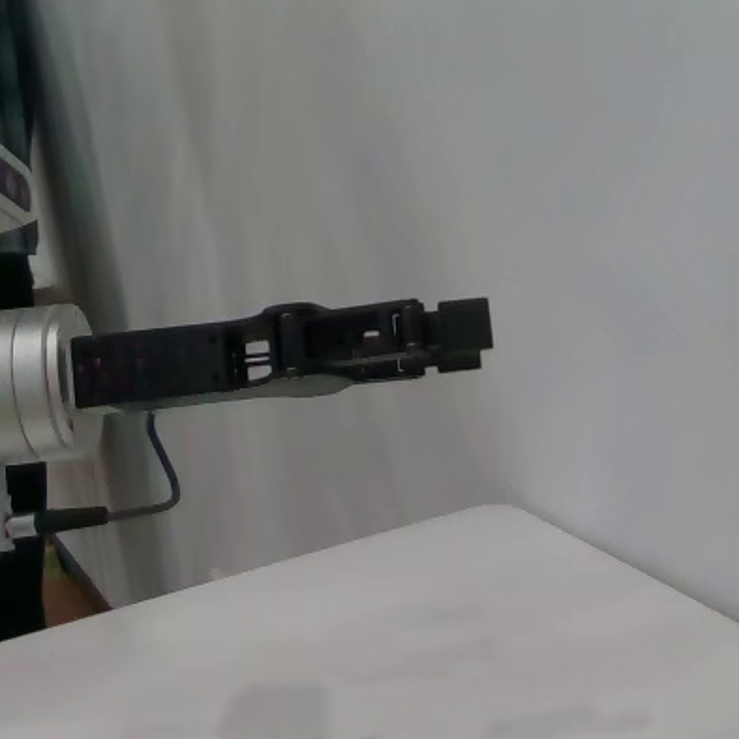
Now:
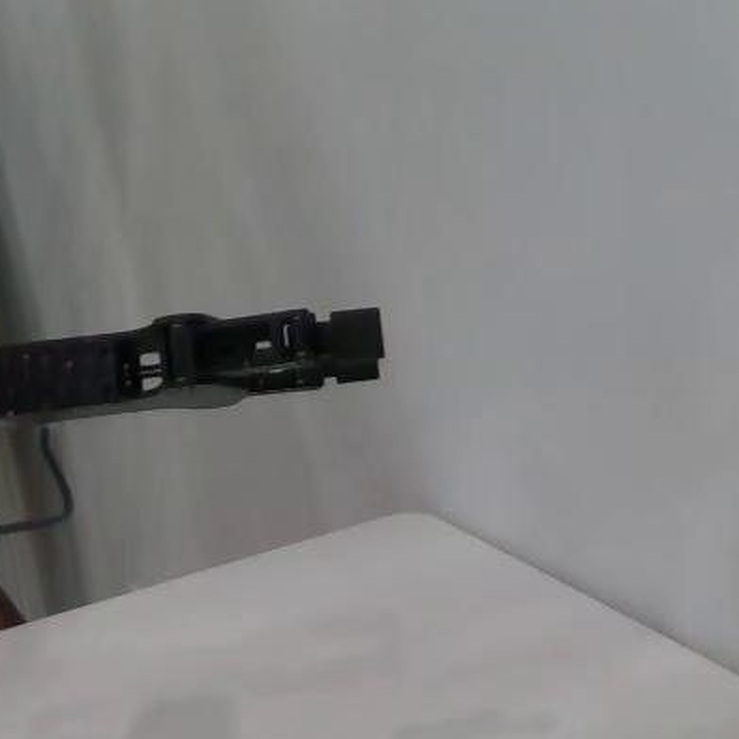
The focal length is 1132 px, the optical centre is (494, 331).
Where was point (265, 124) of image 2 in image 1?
[350, 116]
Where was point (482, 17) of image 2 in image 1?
[574, 3]
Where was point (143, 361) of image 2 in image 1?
[249, 349]
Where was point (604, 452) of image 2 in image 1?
[698, 446]
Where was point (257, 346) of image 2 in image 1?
[366, 335]
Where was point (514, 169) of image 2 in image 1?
[605, 157]
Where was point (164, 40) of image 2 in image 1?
[249, 33]
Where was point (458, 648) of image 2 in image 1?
[548, 642]
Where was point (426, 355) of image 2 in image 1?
[512, 346]
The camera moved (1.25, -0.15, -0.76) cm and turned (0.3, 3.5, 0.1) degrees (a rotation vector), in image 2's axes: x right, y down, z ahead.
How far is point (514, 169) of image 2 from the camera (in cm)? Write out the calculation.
In image 1: (605, 157)
Lens distortion: small
Without the rotation = (605, 157) rotated by (-0.3, -3.5, -0.1) degrees = (535, 164)
Parallax in x = 535 - 514 = 21 px
Pixels from centre = 535 - 494 = 41 px
Depth = (focal length · move right - pixels from centre · move ahead) / parallax = (1132 · 1.25 - 41 · (-0.76)) / 21 = (1415 - (-31.16)) / 21 = 1446.16 / 21 = 68.9 cm
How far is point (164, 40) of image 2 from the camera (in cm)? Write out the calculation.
In image 1: (249, 33)
Lens distortion: small
Without the rotation = (249, 33) rotated by (-0.3, -3.5, -0.1) degrees = (175, 35)
Parallax in x = 175 - 164 = 11 px
Pixels from centre = 175 - 494 = -319 px
Depth = (focal length · move right - pixels from centre · move ahead) / parallax = (1132 · 1.25 - (-319) · (-0.76)) / 11 = (1415 - 242.44) / 11 = 1172.56 / 11 = 106.6 cm
